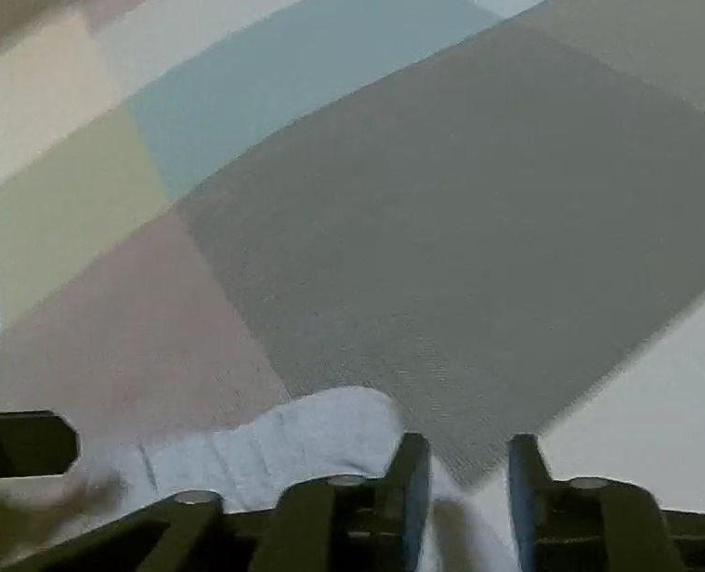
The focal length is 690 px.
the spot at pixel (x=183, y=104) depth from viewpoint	41 centimetres.
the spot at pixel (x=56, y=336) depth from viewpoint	30 centimetres.
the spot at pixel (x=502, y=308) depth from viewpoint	24 centimetres.
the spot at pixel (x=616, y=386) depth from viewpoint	20 centimetres.
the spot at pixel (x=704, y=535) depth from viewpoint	8 centimetres.
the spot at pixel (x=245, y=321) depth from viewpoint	27 centimetres.
